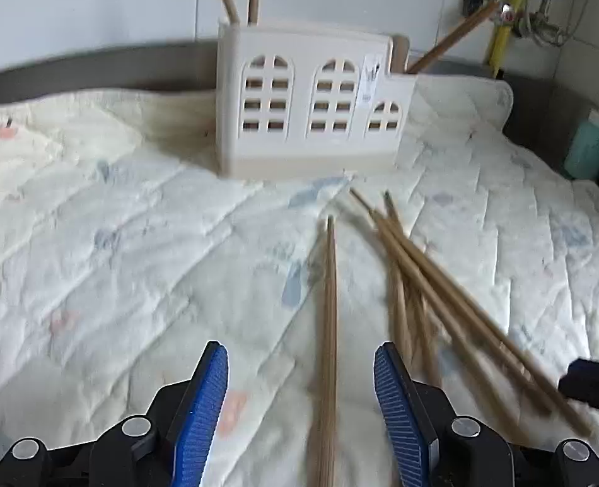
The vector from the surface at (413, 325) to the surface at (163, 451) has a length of 195 mm.
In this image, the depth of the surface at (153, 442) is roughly 70 mm.
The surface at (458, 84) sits 493 mm from the camera.
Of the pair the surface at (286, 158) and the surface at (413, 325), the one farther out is the surface at (286, 158).
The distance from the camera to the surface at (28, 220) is 273 mm.
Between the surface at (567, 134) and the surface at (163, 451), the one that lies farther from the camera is the surface at (567, 134).
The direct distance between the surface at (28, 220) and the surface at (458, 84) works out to 549 mm.
